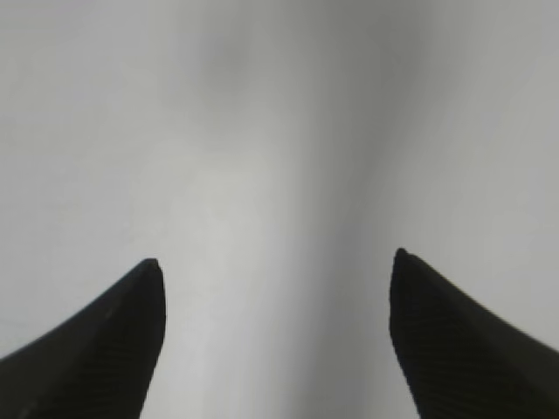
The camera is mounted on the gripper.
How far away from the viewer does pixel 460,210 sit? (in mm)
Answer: About 248 millimetres
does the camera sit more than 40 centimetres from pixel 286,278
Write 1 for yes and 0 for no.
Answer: 0
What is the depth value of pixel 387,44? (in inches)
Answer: About 8.8 inches
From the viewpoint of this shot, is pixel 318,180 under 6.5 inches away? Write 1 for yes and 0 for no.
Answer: 0
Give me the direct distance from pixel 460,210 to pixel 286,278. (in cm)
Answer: About 10.8 centimetres
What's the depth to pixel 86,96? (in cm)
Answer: About 22.4 centimetres
